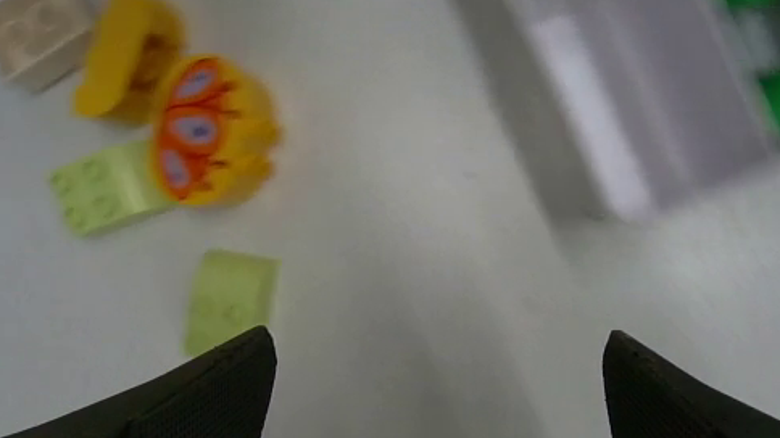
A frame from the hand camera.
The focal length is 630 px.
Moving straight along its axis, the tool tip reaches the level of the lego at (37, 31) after 6.9 inches.
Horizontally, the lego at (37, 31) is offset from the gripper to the left.
